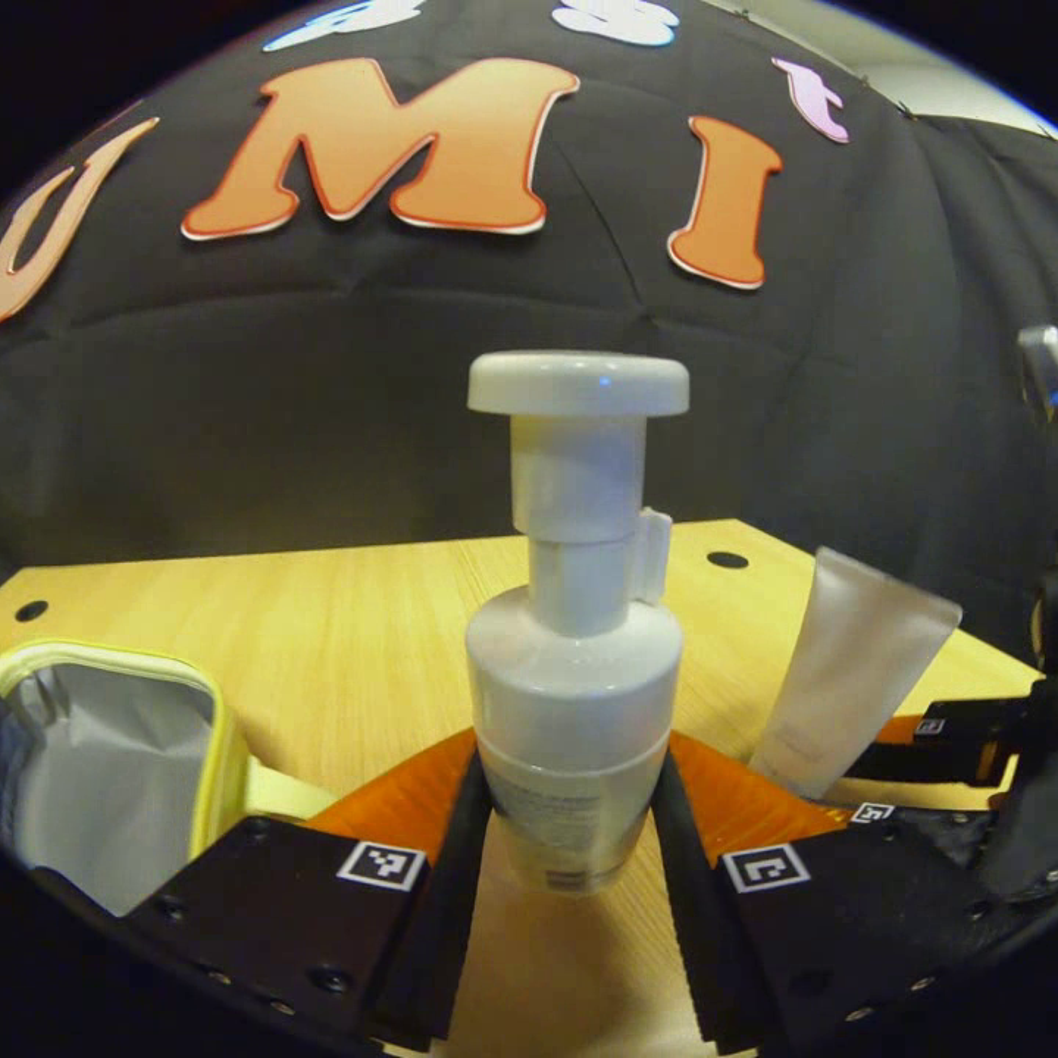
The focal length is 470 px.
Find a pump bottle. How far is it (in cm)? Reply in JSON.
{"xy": [572, 641], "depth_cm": 9.3}
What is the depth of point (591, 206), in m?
0.406
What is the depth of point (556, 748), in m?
0.089
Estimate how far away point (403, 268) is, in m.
0.376
